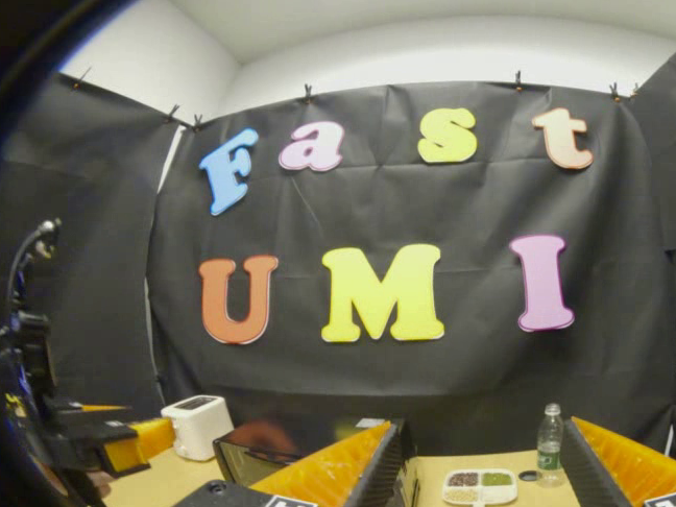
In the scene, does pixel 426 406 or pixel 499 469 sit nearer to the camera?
pixel 499 469

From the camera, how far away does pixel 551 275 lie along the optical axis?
79.0cm

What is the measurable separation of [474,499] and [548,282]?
682mm

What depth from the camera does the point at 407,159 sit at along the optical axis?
106.8 centimetres

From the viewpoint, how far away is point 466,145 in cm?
101.7

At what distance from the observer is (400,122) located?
1.127m

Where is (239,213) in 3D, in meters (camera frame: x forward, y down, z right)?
(1.168, -0.166, -0.367)

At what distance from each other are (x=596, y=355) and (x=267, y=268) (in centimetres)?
105.1

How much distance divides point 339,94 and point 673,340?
5.206 ft

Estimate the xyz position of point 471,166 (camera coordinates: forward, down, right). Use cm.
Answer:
(98.4, -32.9, 40.3)

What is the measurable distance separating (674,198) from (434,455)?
1167mm

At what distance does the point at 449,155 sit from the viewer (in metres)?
1.024

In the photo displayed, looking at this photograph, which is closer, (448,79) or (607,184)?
(607,184)

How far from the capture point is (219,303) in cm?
108.6

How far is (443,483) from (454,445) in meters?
0.231

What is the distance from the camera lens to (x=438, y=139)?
105.7 centimetres

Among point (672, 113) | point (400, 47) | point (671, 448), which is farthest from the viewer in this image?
point (400, 47)

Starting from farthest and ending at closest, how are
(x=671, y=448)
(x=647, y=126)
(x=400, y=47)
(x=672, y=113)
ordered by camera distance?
(x=400, y=47), (x=647, y=126), (x=672, y=113), (x=671, y=448)

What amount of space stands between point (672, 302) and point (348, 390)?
1.038 m

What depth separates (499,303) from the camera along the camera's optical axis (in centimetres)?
82.6

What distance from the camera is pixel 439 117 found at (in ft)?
3.564

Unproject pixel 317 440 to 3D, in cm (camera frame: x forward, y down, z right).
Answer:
(53.2, 37.7, -7.0)

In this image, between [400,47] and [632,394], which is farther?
[400,47]
